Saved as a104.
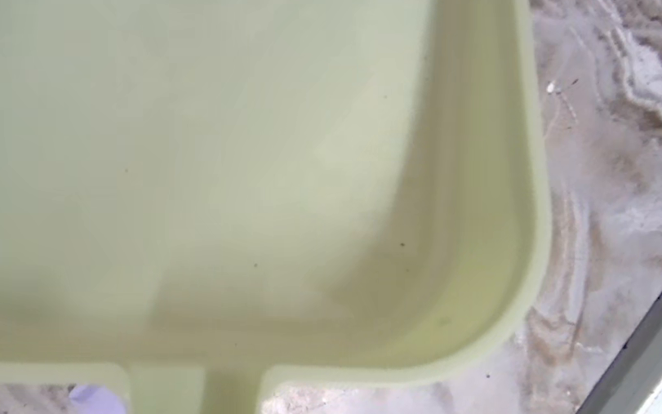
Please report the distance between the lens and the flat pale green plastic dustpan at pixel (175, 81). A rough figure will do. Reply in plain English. The estimated depth of the flat pale green plastic dustpan at pixel (175, 81) from the camera is 118 millimeters.
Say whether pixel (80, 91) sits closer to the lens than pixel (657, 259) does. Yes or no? yes
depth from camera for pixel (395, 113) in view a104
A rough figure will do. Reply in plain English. Along the camera's viewing axis, pixel (395, 113) in view a104 is 129 millimeters out.
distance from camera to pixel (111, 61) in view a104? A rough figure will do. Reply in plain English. Judging by eye, pixel (111, 61) in view a104 is 115 millimeters from the camera.
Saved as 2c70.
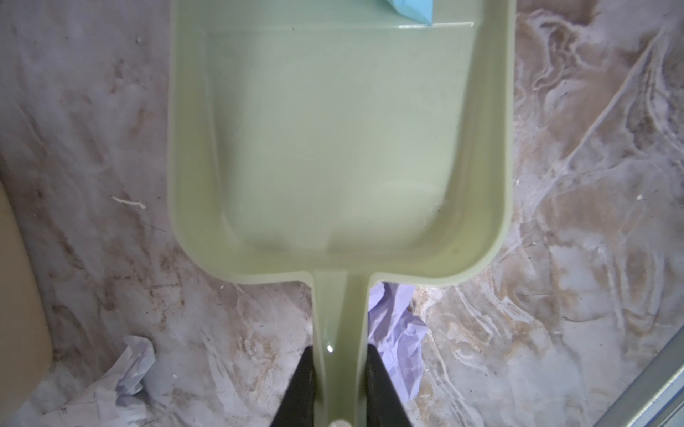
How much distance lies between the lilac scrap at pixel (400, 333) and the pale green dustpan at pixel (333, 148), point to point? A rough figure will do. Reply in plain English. The distance of the lilac scrap at pixel (400, 333) from the pale green dustpan at pixel (333, 148) is about 94 millimeters.
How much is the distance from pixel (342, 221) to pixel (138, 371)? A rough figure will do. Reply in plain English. Taking depth into account, pixel (342, 221) and pixel (138, 371) are 151 millimeters apart.
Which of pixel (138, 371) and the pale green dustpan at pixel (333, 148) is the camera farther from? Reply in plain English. Depth comparison of pixel (138, 371) and the pale green dustpan at pixel (333, 148): the farther is pixel (138, 371).
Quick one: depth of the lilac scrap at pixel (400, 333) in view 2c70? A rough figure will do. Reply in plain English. The distance from the camera to the lilac scrap at pixel (400, 333) in view 2c70 comes out to 127 millimeters.
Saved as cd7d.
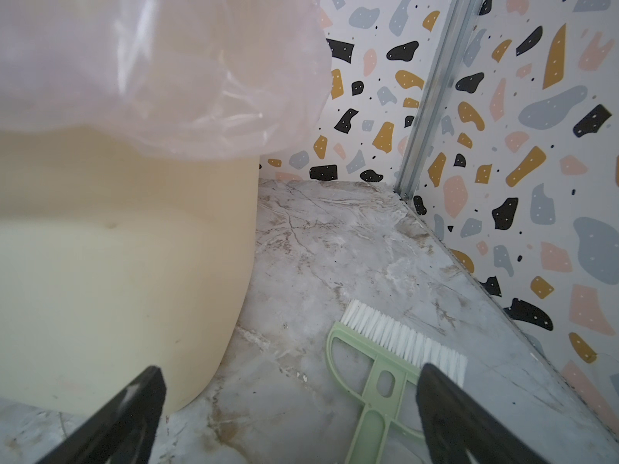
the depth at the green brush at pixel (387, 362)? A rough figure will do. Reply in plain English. The depth of the green brush at pixel (387, 362) is 222 millimeters.
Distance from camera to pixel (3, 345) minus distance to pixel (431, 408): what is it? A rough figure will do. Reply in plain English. The extra depth of pixel (3, 345) over pixel (431, 408) is 32 millimeters.
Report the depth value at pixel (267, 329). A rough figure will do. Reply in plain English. The range from the camera to pixel (267, 329) is 235 millimeters.
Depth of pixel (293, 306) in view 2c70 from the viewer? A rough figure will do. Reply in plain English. The camera is separated from pixel (293, 306) in view 2c70 by 142 millimeters.
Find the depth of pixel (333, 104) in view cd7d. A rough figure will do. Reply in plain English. From where the picture was taken, pixel (333, 104) in view cd7d is about 458 millimeters away.
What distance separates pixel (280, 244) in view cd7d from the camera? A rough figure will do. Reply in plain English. Measured from the camera, pixel (280, 244) in view cd7d is 334 millimeters away.
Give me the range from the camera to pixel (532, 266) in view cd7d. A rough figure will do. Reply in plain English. The scene depth at pixel (532, 266) in view cd7d is 332 millimeters.
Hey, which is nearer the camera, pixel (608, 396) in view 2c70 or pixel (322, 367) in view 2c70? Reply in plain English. Between pixel (608, 396) in view 2c70 and pixel (322, 367) in view 2c70, the one that comes first in depth is pixel (322, 367) in view 2c70.
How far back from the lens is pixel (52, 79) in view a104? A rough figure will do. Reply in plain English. The distance from the camera to pixel (52, 79) in view a104 comes out to 110 millimeters.
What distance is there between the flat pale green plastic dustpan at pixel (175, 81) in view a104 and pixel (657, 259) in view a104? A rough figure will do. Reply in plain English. Measured in 3D, the distance from the flat pale green plastic dustpan at pixel (175, 81) in view a104 to pixel (657, 259) in view a104 is 156 millimeters.
